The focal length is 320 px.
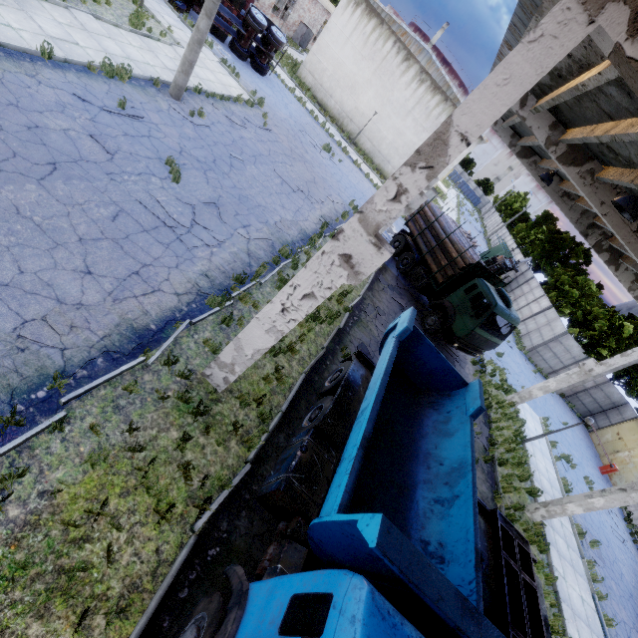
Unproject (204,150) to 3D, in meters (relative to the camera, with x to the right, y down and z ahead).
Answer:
(-4.42, -6.54, 12.35)

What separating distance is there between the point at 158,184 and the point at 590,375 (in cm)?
2119

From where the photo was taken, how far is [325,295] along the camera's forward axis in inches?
197

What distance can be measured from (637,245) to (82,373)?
41.7 ft

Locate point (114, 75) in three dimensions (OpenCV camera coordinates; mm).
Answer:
(-7004, -8333, 10906)

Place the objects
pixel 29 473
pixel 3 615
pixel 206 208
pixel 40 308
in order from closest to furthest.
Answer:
pixel 3 615, pixel 29 473, pixel 40 308, pixel 206 208

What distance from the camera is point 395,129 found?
28.9m

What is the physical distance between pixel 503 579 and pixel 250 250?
11.0m

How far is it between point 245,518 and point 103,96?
1274 cm

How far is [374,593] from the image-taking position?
9.18 feet

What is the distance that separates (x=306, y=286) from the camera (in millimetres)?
5047

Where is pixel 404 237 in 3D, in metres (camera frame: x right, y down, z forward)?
(5.17, -4.93, 19.36)

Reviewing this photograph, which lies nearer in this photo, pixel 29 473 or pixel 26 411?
pixel 29 473

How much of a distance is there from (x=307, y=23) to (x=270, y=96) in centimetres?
3034

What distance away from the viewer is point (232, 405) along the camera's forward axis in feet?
23.3

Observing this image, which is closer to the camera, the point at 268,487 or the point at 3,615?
the point at 3,615

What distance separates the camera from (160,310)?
23.8ft

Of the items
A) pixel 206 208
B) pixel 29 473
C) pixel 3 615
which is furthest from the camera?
pixel 206 208

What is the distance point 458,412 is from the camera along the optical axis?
8.06 meters

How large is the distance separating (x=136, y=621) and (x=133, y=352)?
164 inches

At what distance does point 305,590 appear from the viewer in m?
3.14

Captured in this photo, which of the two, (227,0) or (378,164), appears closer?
(227,0)

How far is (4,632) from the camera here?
3.65 meters
